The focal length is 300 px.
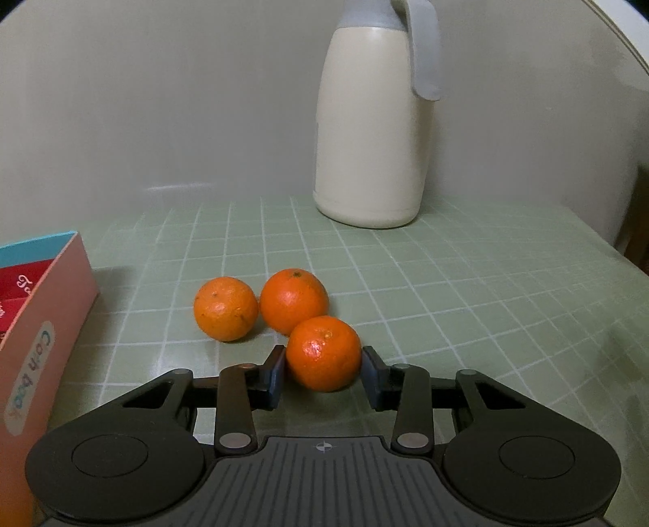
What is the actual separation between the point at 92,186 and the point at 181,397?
43.1 centimetres

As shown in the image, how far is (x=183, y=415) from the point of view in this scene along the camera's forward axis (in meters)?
0.074

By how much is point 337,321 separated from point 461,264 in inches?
7.06

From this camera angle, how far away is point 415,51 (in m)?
0.177

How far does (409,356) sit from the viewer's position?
0.579 ft

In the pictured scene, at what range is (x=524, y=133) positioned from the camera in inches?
15.93

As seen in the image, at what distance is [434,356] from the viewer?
0.577 ft

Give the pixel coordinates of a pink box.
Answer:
(45,324)

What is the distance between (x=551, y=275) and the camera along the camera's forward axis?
0.263 metres

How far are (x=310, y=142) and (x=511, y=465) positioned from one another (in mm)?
401

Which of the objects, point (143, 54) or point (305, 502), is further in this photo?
point (143, 54)

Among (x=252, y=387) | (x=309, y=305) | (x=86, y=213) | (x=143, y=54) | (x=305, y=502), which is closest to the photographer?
(x=305, y=502)

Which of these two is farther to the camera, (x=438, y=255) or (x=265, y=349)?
(x=438, y=255)

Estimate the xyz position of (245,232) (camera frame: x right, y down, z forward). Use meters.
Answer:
(-0.079, -0.048, 0.296)

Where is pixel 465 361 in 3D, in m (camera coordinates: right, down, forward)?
(0.090, 0.052, 0.172)

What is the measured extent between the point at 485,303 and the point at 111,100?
49.5 centimetres

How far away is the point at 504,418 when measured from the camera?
63mm

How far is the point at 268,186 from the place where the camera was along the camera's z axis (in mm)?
399

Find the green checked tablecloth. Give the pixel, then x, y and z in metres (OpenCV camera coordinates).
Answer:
[467, 292], at (0.119, 0.010, 0.232)

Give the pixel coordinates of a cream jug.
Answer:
(369, 122)
